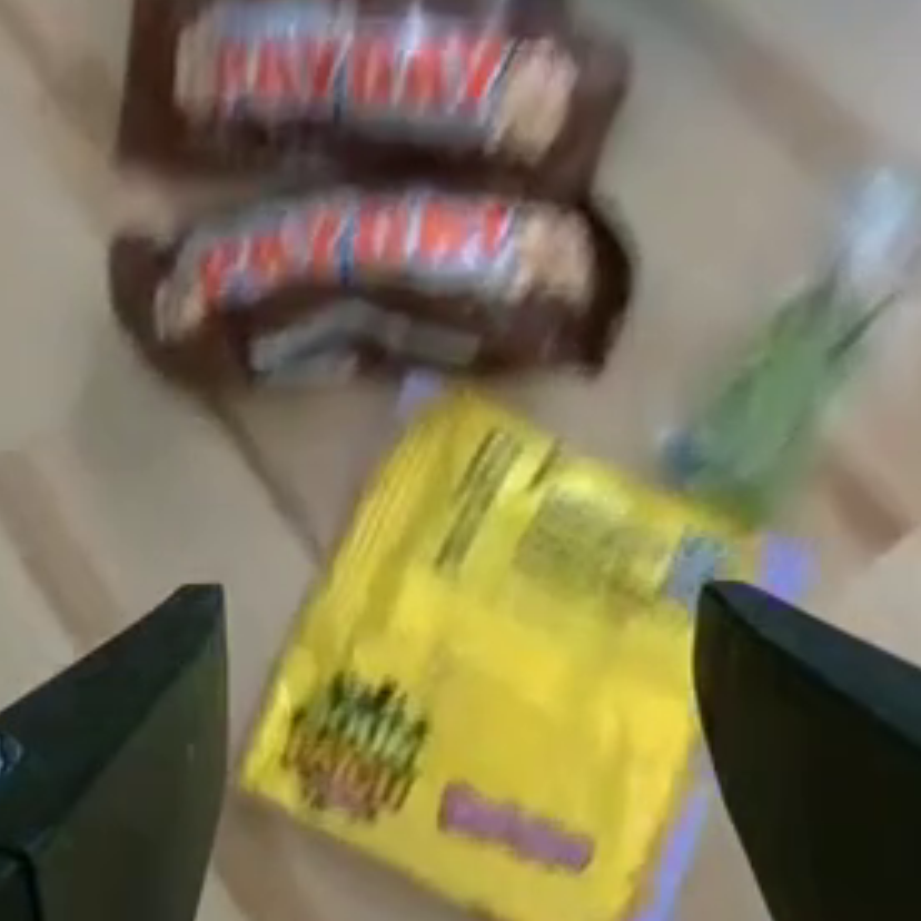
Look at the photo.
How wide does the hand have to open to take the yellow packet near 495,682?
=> 7.0 cm
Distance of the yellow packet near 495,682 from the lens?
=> 18.0 cm
